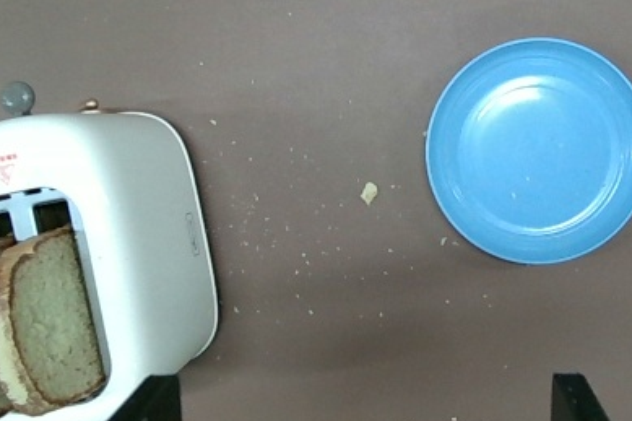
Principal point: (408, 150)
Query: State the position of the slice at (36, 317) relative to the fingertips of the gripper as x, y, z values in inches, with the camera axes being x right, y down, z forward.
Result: (-8.6, 1.6, 8.6)
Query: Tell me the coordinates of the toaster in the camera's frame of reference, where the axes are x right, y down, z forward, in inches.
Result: (-8.2, 0.7, 17.0)
